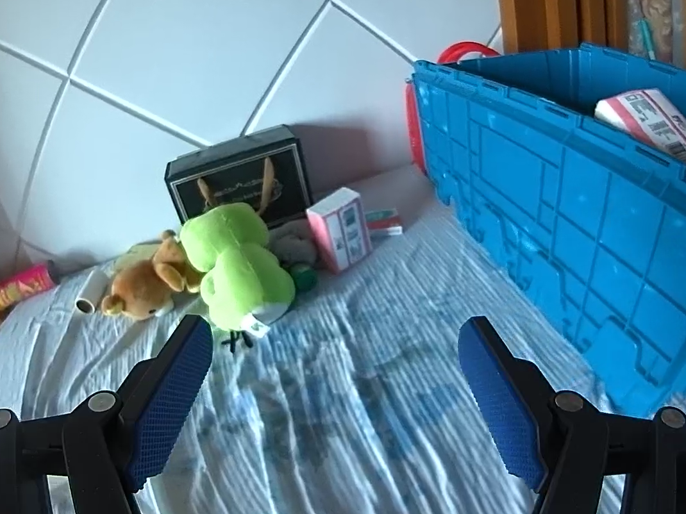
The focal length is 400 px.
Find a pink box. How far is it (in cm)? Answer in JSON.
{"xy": [340, 228], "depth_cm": 63.8}
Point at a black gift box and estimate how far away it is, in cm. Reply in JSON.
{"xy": [242, 176], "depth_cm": 76.0}
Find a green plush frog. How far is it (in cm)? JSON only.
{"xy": [234, 270], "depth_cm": 55.1}
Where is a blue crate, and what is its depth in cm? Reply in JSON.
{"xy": [601, 225], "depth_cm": 27.7}
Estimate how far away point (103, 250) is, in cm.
85.2
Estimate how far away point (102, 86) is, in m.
0.704
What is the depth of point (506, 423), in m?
0.078
